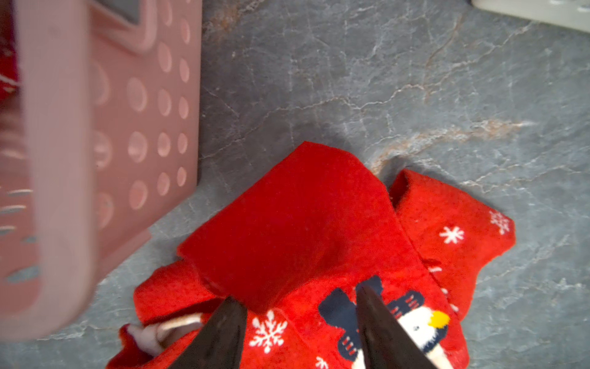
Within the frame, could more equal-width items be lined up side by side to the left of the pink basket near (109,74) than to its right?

no

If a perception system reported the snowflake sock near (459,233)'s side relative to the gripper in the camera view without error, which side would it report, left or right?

right

